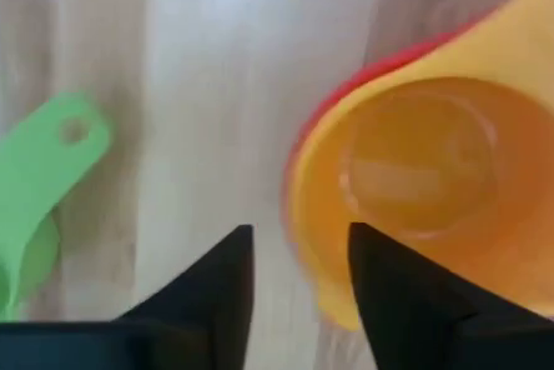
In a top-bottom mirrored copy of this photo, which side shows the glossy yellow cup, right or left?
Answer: right
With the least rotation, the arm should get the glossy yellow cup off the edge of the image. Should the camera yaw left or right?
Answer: left
